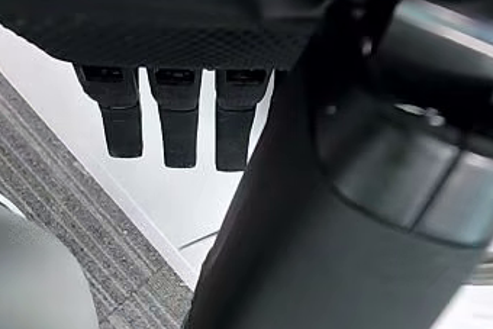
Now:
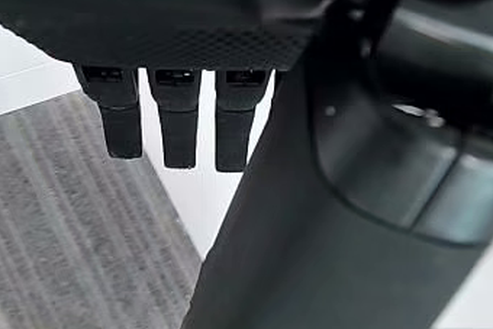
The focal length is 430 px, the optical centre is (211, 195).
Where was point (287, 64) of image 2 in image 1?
on the gripper
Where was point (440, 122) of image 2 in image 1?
on the gripper
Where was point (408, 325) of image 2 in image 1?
on the gripper
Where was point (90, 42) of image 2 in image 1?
on the gripper
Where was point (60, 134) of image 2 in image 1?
out of view
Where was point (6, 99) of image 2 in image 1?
out of view
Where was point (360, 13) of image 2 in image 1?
on the gripper
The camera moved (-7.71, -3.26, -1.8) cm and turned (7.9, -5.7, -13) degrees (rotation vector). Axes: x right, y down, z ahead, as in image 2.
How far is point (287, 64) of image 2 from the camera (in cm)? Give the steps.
Same point in image 1: it moves with the camera, so can't triangulate
Depth by eye ≈ 7.2 cm
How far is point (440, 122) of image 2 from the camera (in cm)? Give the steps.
Same point in image 1: it moves with the camera, so can't triangulate
Depth by eye ≈ 4.9 cm
